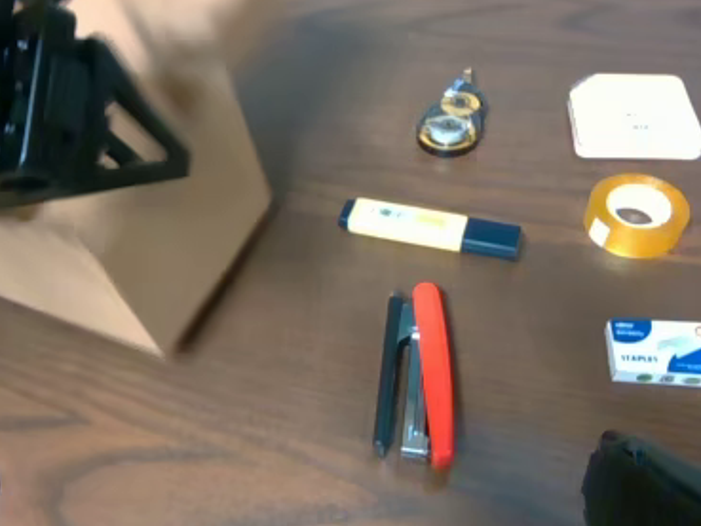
Would cropping away the left half of the photo leave the yellow tape roll in it?
A. yes
B. no

A. yes

Which side should I shove the yellow tape roll from, right or left, so it slides out of the frame across the closer side edge?
A. right
B. left

B. left

